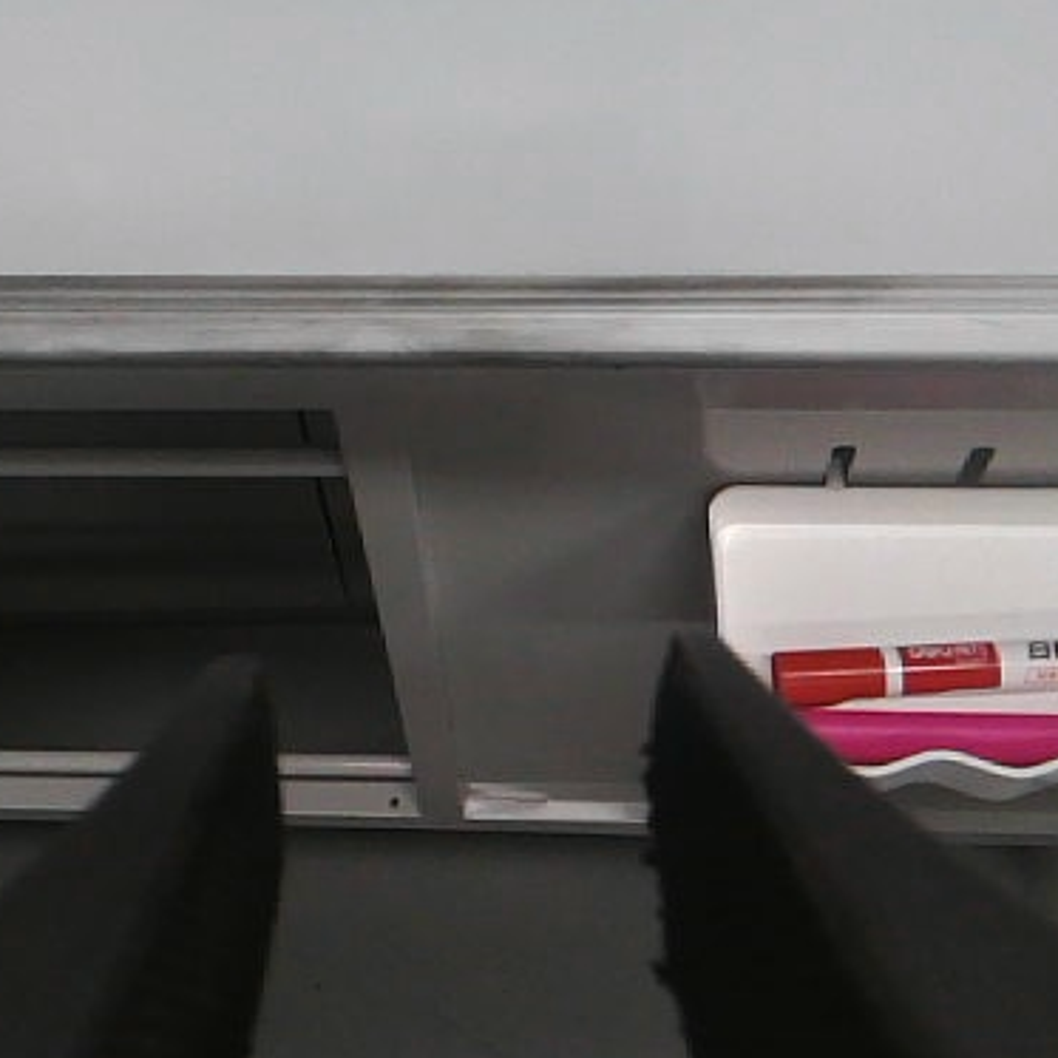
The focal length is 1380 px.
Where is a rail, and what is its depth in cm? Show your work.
Position in the image: (458, 319)
Opposite edges: (456, 285), (456, 355)
Apparent size = 355 - 285 = 70 px
Real size ≈ 1.6 cm
Depth = focal length × real size / apparent size = 1380 × 1.6 / 70 = 31.5 cm
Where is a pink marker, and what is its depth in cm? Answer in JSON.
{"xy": [1011, 727], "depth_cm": 39.5}
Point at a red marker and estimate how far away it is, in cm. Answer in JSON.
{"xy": [1025, 662], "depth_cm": 40.6}
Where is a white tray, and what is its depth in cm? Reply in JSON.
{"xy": [1025, 546], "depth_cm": 43.3}
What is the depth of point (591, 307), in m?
0.306
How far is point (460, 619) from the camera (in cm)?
49.8
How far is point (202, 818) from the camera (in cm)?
8.6
